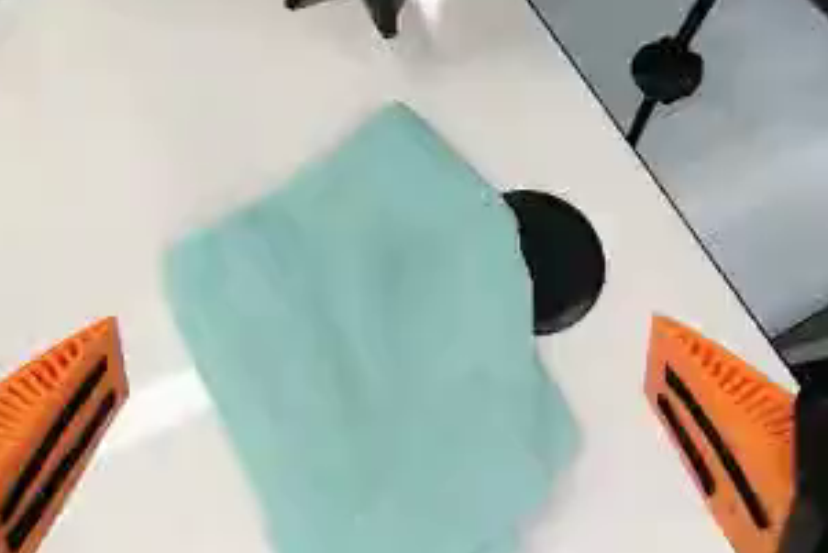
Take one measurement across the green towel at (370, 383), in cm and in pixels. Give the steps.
Physical size: about 17.9 cm
Opposite edges: (234, 441), (530, 316)
Size in the image = sqrt((530 - 234)^2 + (441 - 316)^2) = 321 px
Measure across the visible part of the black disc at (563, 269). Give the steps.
Physical size: about 7.9 cm
Opposite edges: (547, 194), (575, 320)
Size in the image = sqrt((575 - 547)^2 + (320 - 194)^2) = 129 px
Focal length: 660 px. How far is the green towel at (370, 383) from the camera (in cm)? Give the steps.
Distance from the camera = focal length * physical size / size in the image = 660 * 17.9 / 321 = 36.8 cm
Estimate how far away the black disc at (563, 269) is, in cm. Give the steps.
Distance from the camera = focal length * physical size / size in the image = 660 * 7.9 / 129 = 40.4 cm
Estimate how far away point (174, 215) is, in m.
0.421
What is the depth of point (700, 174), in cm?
120.8
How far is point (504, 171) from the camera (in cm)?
42.1
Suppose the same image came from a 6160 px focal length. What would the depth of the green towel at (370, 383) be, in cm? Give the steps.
Distance from the camera = focal length * physical size / size in the image = 6160 * 17.9 / 321 = 343.5 cm
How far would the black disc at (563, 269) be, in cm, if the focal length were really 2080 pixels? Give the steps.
Distance from the camera = focal length * physical size / size in the image = 2080 * 7.9 / 129 = 127.4 cm
